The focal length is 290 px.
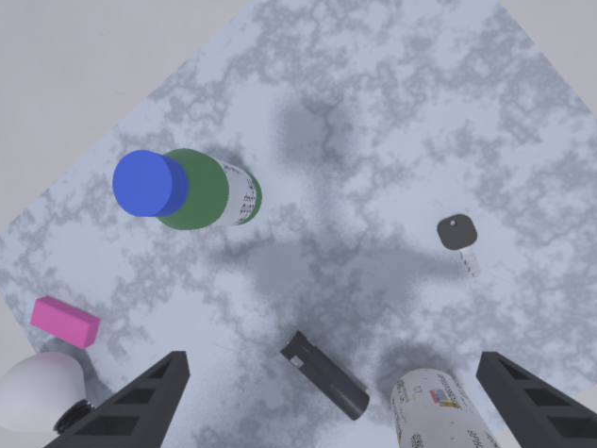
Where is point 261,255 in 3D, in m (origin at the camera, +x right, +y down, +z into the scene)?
(-0.029, 0.025, 0.230)

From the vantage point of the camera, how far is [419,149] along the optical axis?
20.6 cm

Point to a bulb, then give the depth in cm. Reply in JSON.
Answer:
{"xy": [42, 394], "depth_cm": 21.9}

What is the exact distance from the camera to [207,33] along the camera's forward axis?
0.763 ft

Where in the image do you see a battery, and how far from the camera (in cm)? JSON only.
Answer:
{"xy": [325, 375], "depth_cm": 20.4}

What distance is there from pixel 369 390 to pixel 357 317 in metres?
0.057

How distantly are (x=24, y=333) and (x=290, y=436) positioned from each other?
267mm

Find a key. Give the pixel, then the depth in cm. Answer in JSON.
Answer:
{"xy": [460, 239], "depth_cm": 20.0}

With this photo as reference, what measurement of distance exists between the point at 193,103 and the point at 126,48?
0.260 ft

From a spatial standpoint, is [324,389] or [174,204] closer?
[174,204]

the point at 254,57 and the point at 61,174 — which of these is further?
the point at 61,174

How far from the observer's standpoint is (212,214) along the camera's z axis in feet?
0.517

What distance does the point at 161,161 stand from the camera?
127mm

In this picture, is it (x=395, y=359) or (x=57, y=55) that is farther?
(x=57, y=55)

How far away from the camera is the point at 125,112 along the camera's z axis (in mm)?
248

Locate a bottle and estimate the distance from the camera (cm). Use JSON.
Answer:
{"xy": [186, 190], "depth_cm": 13.8}

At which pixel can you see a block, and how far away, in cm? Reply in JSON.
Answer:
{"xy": [64, 322], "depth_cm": 25.1}

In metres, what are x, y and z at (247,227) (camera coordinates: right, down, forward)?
(-0.041, 0.003, 0.231)

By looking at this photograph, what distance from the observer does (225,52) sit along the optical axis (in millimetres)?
230

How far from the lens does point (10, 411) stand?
210mm

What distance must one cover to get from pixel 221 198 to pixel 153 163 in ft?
0.130

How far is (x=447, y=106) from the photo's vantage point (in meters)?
0.202
